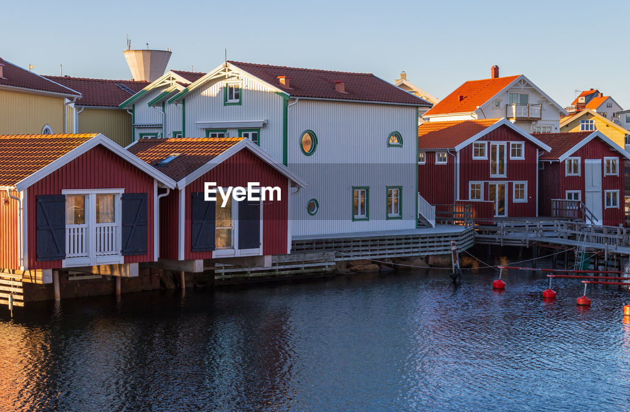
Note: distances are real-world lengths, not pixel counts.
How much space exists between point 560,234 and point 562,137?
11.2 meters

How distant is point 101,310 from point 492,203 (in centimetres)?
2913

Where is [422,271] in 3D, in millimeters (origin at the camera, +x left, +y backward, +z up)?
(-5300, -43296, -3245)

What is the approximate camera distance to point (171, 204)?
101 feet

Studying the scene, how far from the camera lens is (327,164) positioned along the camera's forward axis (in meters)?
42.0

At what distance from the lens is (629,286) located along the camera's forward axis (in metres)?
37.6

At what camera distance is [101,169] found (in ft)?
92.7

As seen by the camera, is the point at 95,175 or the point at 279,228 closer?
the point at 95,175

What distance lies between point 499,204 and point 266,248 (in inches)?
979

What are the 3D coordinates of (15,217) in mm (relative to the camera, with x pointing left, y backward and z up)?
(9266, -26867, -350)

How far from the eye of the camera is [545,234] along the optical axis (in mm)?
48090

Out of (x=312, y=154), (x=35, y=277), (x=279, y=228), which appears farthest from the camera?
(x=312, y=154)

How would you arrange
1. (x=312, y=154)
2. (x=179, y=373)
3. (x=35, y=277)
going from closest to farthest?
1. (x=179, y=373)
2. (x=35, y=277)
3. (x=312, y=154)

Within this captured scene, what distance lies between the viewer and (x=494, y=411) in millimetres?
20677

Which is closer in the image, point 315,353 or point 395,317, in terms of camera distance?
point 315,353

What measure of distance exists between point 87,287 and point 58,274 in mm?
1897

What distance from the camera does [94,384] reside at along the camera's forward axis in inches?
878

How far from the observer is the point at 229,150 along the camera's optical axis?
3151 cm

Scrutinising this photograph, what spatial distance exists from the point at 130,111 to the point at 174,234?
807 inches

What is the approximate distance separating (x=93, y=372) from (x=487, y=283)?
2132cm

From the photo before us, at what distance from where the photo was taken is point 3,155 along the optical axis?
2930 centimetres

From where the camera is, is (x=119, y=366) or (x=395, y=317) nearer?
(x=119, y=366)

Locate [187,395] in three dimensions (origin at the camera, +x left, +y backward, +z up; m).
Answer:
(3.16, -21.68, -4.70)
